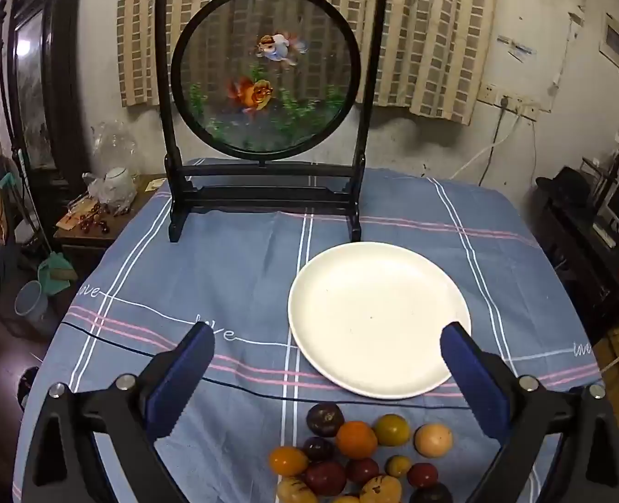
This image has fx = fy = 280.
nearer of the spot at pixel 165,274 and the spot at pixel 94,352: the spot at pixel 94,352
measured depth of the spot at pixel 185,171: 19 inches
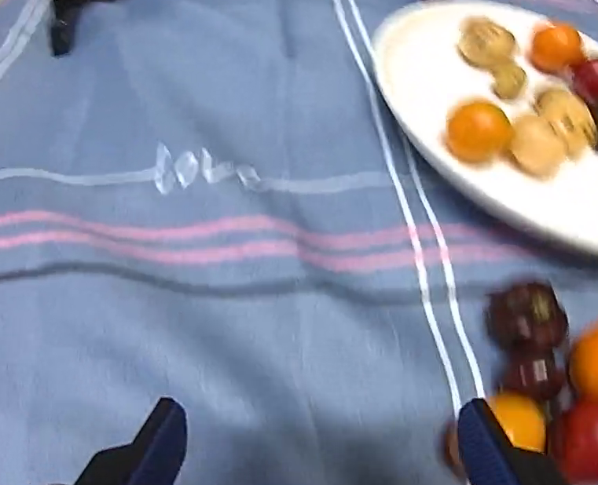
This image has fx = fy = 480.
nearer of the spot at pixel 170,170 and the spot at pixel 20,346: the spot at pixel 20,346
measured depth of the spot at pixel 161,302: 8 inches
